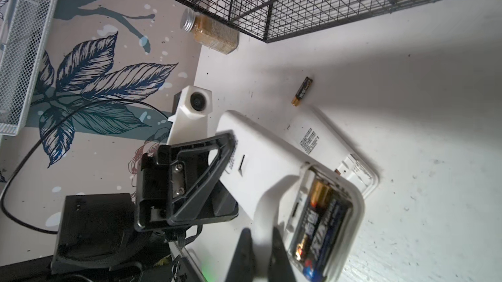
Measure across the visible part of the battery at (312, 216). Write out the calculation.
True size ~ 4.0 cm
Edges: (297, 260), (324, 183)
Size in pixels = sqrt((324 - 297)**2 + (260 - 183)**2) = 82 px
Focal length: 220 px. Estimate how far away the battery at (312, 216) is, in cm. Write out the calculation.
Distance from the camera = focal length * true size / size in pixels = 220 * 4.0 / 82 = 10.7 cm
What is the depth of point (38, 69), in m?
0.440
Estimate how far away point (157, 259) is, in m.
0.269
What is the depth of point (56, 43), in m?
0.500
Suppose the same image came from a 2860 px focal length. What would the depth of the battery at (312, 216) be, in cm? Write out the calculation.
Distance from the camera = focal length * true size / size in pixels = 2860 * 4.0 / 82 = 139.5 cm
